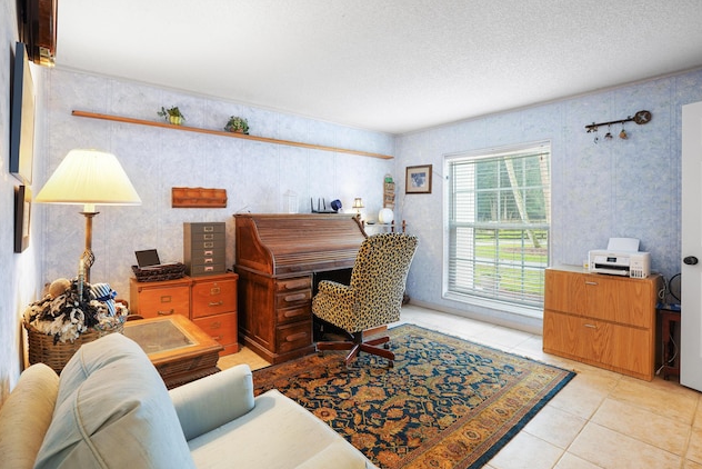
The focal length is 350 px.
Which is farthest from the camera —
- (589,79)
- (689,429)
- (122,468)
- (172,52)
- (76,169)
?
(589,79)

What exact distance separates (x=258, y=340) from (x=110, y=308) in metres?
2.00

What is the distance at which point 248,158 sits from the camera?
12.7 feet

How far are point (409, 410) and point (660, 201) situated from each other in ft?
9.29

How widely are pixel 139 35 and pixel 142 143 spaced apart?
1.11 m

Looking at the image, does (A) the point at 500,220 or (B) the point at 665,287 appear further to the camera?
(A) the point at 500,220

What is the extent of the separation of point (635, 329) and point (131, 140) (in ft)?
15.1

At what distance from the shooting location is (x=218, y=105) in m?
3.71

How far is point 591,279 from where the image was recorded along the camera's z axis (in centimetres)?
312

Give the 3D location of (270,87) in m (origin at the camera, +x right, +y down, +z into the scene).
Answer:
(-0.77, -1.40, 3.38)

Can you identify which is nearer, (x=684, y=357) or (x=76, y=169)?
(x=76, y=169)

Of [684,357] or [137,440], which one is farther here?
[684,357]

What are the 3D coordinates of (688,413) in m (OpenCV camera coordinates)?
(2.22, 1.18, 2.34)

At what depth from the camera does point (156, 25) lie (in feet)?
7.47

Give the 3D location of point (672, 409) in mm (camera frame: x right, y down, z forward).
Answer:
(2164, 1178, 2393)

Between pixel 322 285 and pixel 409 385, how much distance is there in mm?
1082

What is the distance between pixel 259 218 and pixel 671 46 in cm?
356

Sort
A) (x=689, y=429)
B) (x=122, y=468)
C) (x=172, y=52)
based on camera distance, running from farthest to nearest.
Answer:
1. (x=172, y=52)
2. (x=689, y=429)
3. (x=122, y=468)

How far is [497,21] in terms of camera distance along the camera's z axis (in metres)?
2.23

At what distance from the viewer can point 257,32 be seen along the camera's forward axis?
2.36 meters

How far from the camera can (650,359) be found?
111 inches

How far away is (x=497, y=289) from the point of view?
447cm

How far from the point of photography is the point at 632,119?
3236mm
